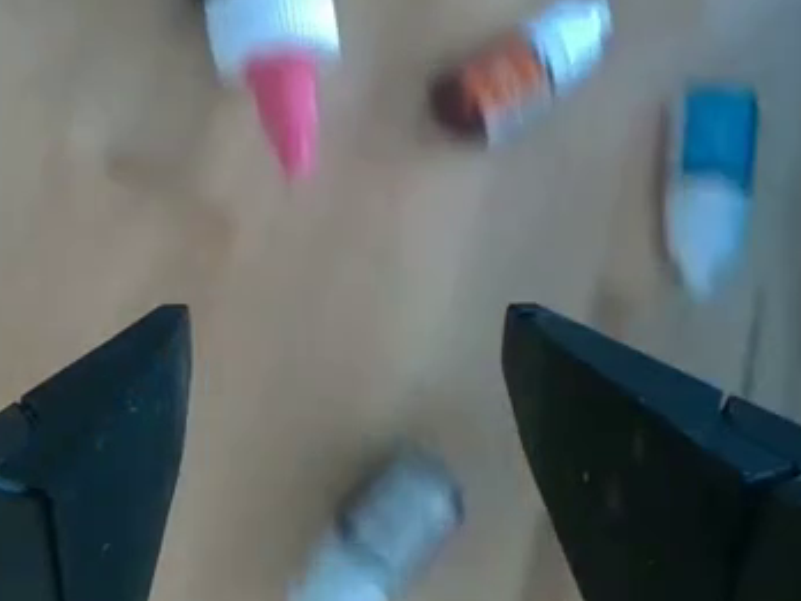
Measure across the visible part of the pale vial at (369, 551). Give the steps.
Physical size ≈ 1.8 cm
Edges: (335, 525), (408, 581)
Apparent size = √((408 - 335)² + (581 - 525)²) = 92 px
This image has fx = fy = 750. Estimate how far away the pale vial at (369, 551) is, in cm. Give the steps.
Depth = focal length × physical size / apparent size = 750 × 1.8 / 92 = 14.7 cm
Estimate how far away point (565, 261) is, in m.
0.18
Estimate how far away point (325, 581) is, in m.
0.15
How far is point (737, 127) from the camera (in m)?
0.18
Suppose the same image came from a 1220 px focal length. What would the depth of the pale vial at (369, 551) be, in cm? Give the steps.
Depth = focal length × physical size / apparent size = 1220 × 1.8 / 92 = 23.9 cm
